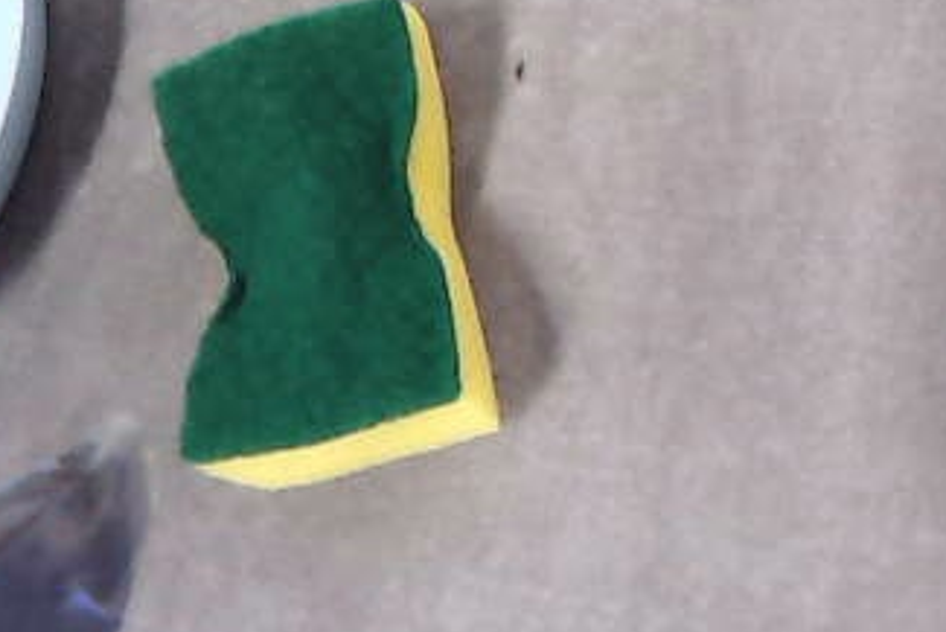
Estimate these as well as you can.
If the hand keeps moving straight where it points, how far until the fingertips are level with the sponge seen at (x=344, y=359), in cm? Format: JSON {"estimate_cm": 13.1}
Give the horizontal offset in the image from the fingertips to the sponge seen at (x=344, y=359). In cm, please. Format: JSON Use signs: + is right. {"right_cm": -5.1}
